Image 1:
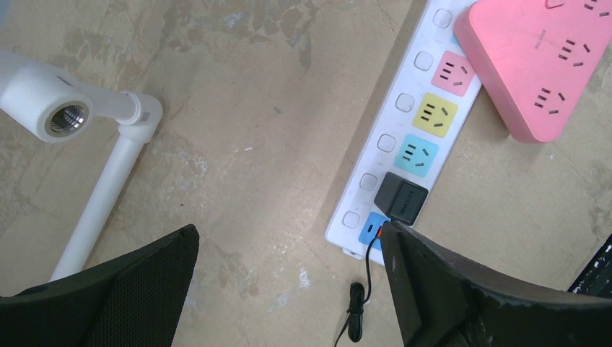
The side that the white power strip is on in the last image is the right.
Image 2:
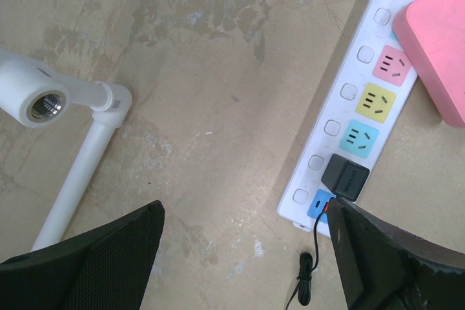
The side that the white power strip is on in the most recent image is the right.
